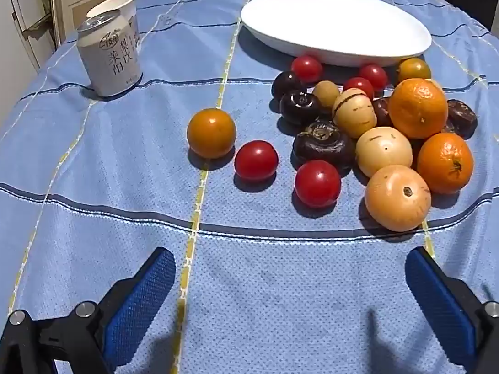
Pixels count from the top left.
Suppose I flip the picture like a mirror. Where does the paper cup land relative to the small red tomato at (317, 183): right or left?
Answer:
Right
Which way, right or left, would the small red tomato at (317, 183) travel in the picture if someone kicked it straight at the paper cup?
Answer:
Left
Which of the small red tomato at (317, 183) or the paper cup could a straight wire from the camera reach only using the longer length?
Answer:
The paper cup
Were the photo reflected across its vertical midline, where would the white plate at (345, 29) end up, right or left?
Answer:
Left
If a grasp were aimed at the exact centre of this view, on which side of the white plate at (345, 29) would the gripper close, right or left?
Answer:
Left
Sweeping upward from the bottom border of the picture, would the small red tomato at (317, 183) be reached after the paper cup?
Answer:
No
